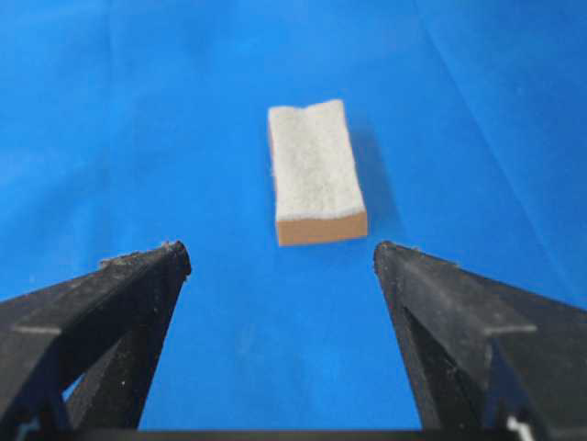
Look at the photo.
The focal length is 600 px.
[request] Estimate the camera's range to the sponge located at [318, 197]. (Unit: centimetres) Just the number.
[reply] 37.4
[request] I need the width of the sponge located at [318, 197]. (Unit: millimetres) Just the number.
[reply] 53
